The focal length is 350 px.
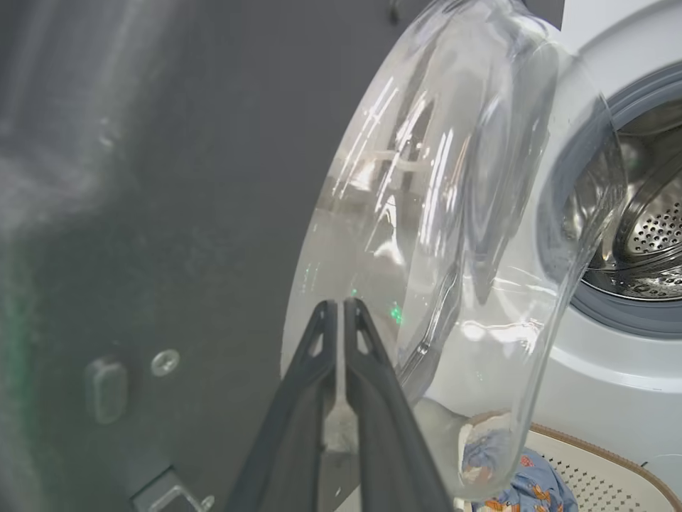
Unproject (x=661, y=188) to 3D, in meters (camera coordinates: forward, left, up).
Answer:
(0.373, -0.355, 0.074)

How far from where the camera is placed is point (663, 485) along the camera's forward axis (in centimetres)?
42.8

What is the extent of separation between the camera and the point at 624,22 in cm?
30.1

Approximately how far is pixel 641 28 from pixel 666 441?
21.13 inches

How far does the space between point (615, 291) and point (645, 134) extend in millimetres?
195

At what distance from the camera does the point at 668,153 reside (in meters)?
0.35

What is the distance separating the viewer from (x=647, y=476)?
43.8 centimetres

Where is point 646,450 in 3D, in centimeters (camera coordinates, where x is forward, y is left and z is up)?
(49.5, -44.7, -28.5)

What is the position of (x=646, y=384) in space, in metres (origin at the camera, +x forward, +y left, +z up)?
(0.453, -0.405, -0.171)

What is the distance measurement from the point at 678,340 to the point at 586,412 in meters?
0.16

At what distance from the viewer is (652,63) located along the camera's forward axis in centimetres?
31.2

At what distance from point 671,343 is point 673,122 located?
279 millimetres

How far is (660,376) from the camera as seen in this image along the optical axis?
0.45m

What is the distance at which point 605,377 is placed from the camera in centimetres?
46.9

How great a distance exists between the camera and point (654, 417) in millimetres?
467

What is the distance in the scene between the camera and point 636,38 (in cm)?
30.9

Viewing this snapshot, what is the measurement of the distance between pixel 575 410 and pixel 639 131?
1.289ft
